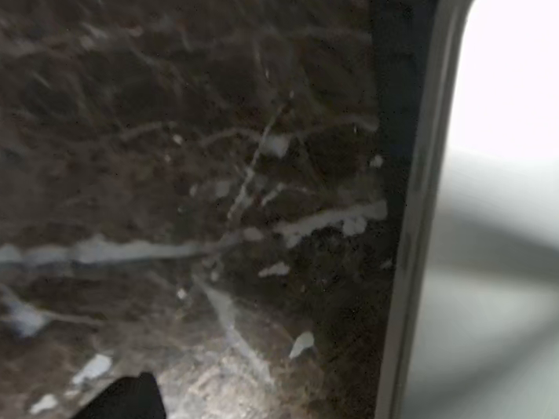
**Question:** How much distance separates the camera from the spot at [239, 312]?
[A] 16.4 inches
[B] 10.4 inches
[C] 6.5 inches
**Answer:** C

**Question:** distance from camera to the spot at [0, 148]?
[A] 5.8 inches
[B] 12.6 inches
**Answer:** A

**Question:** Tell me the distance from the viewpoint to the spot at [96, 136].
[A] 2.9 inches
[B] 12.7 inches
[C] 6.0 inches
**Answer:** C

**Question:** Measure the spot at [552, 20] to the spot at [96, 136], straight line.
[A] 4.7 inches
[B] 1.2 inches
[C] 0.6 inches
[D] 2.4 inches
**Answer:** A

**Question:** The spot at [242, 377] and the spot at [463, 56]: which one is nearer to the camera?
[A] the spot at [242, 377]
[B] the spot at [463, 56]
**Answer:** B

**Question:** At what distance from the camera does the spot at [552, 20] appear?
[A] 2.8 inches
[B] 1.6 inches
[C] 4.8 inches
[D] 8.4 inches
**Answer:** A

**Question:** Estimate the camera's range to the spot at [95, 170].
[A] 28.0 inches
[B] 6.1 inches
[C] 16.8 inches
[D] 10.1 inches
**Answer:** B

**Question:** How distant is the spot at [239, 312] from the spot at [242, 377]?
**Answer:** 0.7 inches

